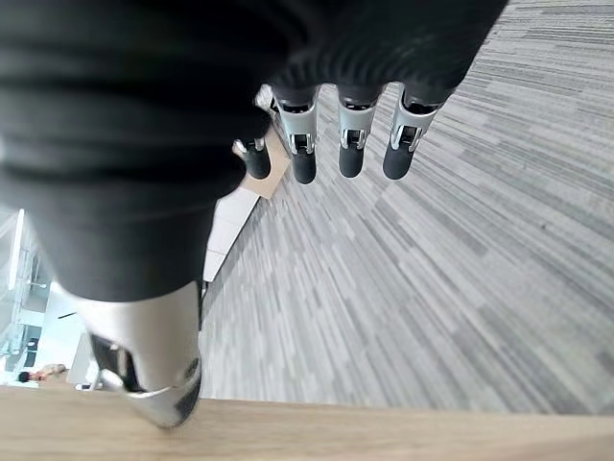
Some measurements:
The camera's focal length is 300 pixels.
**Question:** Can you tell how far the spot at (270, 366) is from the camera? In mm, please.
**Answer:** 1557 mm

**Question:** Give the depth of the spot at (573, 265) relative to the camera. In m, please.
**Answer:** 0.652 m

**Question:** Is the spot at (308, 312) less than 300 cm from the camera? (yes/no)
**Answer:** yes

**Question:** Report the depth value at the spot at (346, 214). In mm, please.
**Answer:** 1409 mm

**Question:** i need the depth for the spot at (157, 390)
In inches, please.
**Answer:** 3.6 in

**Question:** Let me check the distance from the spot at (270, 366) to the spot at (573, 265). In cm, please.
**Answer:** 129.6 cm

